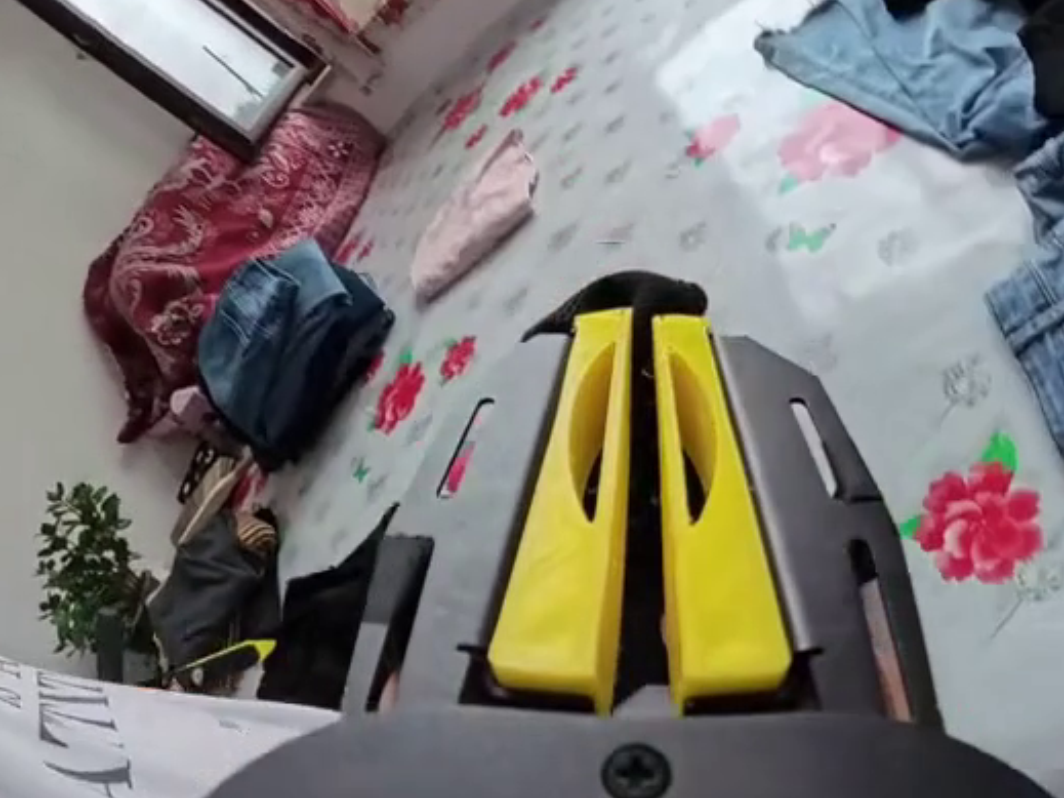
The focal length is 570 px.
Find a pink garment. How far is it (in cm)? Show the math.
Position in the image: (493, 204)
Opposite edges: (415, 290), (532, 159)
Size in the image = sqrt((532 - 415)^2 + (290 - 159)^2) = 176 px
True size ≈ 31.7 cm
Depth = focal length * true size / size in the image = 570 * 31.7 / 176 = 102.7 cm
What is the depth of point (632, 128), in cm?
85.1
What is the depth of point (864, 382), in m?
0.41
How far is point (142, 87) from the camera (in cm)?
136.6
